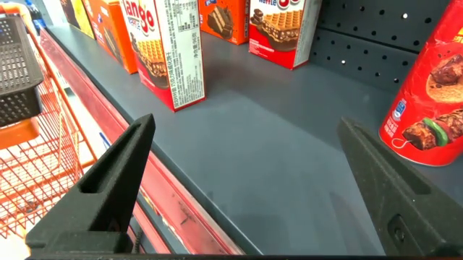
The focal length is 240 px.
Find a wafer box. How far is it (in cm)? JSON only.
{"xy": [283, 19], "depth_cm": 35.0}
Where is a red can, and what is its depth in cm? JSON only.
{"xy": [422, 127], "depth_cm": 21.5}
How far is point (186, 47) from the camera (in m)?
0.258
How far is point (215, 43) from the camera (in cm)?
46.6
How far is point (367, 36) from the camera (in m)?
0.335
